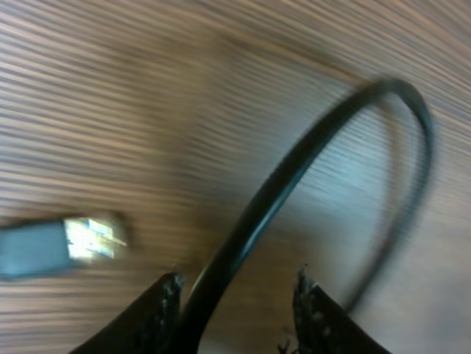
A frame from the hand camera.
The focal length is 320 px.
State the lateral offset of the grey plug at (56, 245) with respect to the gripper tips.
2.1 inches to the left, roughly.
